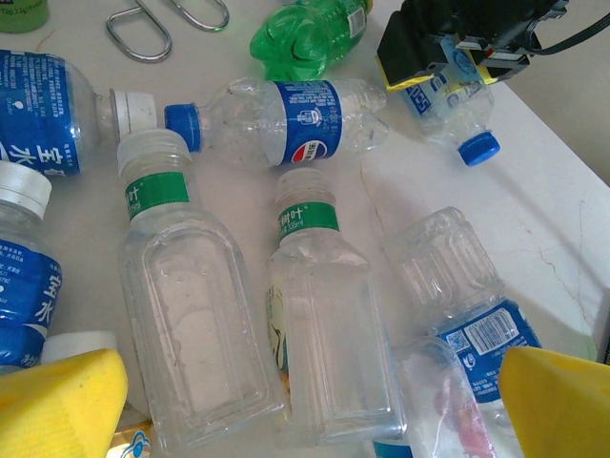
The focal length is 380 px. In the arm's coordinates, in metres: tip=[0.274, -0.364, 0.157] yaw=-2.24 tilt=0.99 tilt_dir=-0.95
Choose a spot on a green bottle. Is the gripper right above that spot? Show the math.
Green bottle: pixel (308, 35)
Spot straight below the gripper: (238, 392)
Offset right in the image ≈ 0.030 m
Offset up in the image ≈ 0.242 m
Image right, in the arm's axes = (cos(yaw), sin(yaw)) = (cos(-2.24), sin(-2.24)) = (-0.620, -0.784)
Image up, in the arm's axes = (-sin(yaw), cos(yaw)) = (0.784, -0.620)
Move = offset right · image right + offset up · image up = 0.030 · (-0.620, -0.784) + 0.242 · (0.784, -0.620) = (0.171, -0.174) m
Target = tip + move = (0.274, -0.364) + (0.171, -0.174) = (0.445, -0.538) m
Distance to move = √(0.171² + (-0.174)²) = 0.244 m
Lined up (within 0.02 m)? 0.244 ≥ 0.02, so no
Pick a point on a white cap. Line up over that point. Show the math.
White cap: pixel (24, 186)
Spot straight below the gripper: (238, 392)
Offset right in the image ≈ -0.106 m
Offset up in the image ≈ 0.086 m
Image right, in the arm's axes = (cos(yaw), sin(yaw)) = (cos(-2.24), sin(-2.24)) = (-0.620, -0.784)
Image up, in the arm's axes = (-sin(yaw), cos(yaw)) = (0.784, -0.620)
Move = offset right · image right + offset up · image up = -0.106 · (-0.620, -0.784) + 0.086 · (0.784, -0.620) = (0.133, 0.030) m
Target = tip + move = (0.274, -0.364) + (0.133, 0.030) = (0.407, -0.334) m
Distance to move = √(0.133² + 0.030²) = 0.136 m
Lined up before moving (within 0.02 m)? 0.136 ≥ 0.02, so no
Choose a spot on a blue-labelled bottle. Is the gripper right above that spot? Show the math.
Blue-labelled bottle: pixel (58, 124)
Spot straight below the gripper: (238, 392)
Offset right in the image ≈ -0.099 m
Offset up in the image ≈ 0.117 m
Image right, in the arm's axes = (cos(yaw), sin(yaw)) = (cos(-2.24), sin(-2.24)) = (-0.620, -0.784)
Image up, in the arm's axes = (-sin(yaw), cos(yaw)) = (0.784, -0.620)
Move = offset right · image right + offset up · image up = -0.099 · (-0.620, -0.784) + 0.117 · (0.784, -0.620) = (0.153, 0.005) m
Target = tip + move = (0.274, -0.364) + (0.153, 0.005) = (0.427, -0.359) m
Distance to move = √(0.153² + 0.005²) = 0.153 m
Lined up (within 0.02 m)? 0.153 ≥ 0.02, so no
